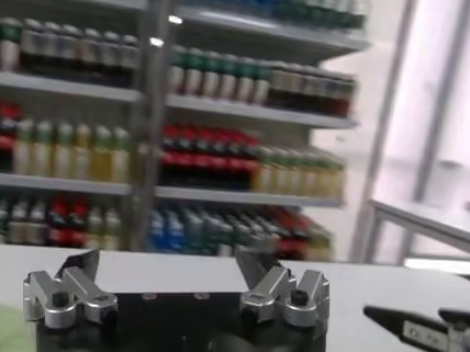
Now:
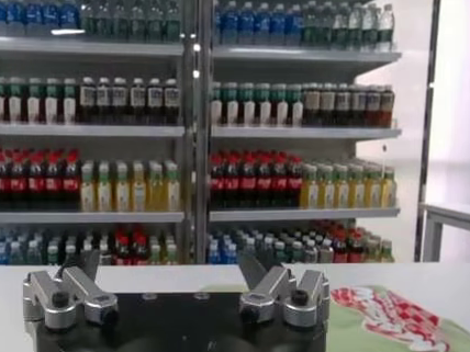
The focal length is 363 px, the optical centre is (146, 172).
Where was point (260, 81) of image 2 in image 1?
[225, 52]
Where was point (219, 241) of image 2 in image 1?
[164, 219]
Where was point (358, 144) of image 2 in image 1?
[315, 131]
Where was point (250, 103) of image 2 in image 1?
[213, 74]
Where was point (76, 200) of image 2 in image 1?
[9, 160]
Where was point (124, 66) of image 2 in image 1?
[77, 13]
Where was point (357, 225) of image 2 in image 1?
[302, 213]
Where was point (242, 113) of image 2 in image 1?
[203, 84]
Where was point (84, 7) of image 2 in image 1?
out of view
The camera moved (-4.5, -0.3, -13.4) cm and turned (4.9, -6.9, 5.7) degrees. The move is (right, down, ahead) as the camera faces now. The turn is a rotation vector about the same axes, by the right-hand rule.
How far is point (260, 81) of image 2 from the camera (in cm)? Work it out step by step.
In image 1: (225, 52)
Lens distortion: small
Corrected for the turn = (225, 52) rotated by (-4.9, 6.9, -5.7) degrees = (258, 73)
Parallax in y = 73 - 81 = -8 px, too small to triangulate
Depth ~ 182.3 cm
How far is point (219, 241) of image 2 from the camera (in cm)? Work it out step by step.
In image 1: (164, 219)
Lens distortion: small
Corrected for the turn = (164, 219) rotated by (-4.9, 6.9, -5.7) degrees = (215, 248)
Parallax in y = 248 - 241 = 7 px, too small to triangulate
Depth ~ 170.1 cm
